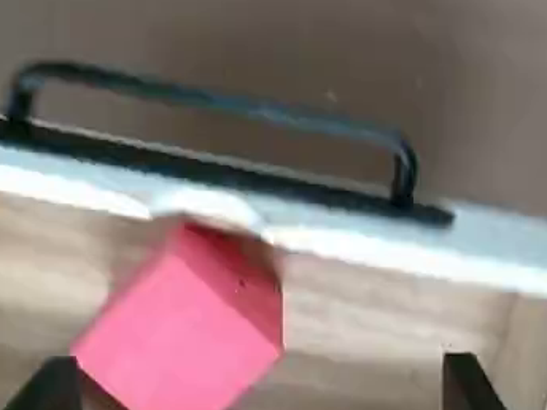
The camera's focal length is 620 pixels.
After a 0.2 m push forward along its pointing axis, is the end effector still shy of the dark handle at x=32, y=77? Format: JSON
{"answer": false}
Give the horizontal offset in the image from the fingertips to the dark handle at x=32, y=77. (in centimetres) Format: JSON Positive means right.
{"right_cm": -10}
